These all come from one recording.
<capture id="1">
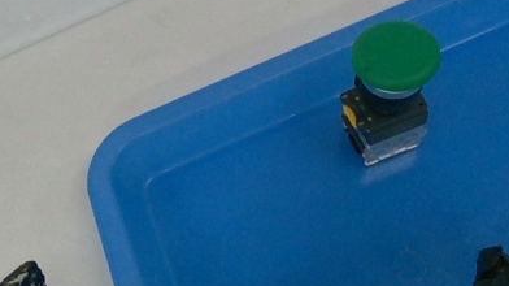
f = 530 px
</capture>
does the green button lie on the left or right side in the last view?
right
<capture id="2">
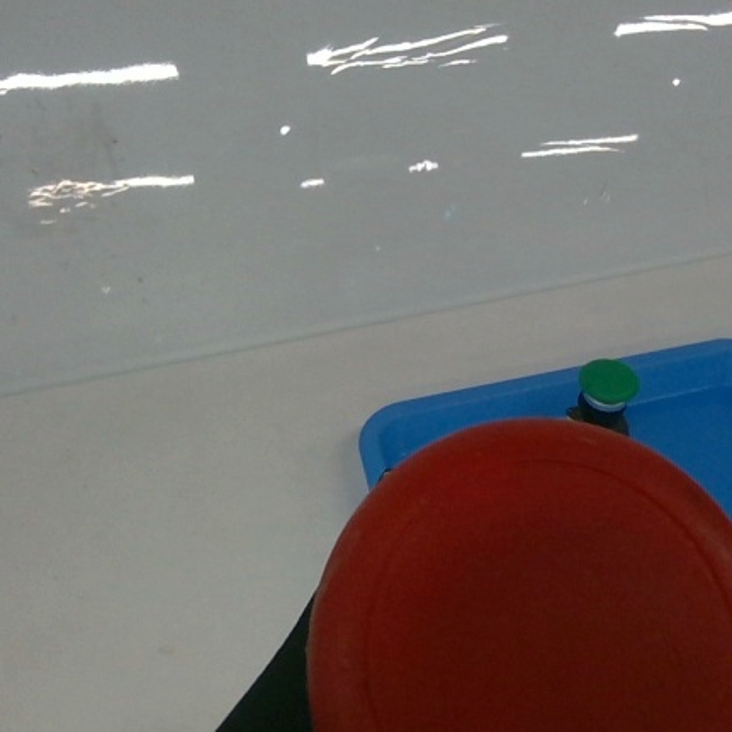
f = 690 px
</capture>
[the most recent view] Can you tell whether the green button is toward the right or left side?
right
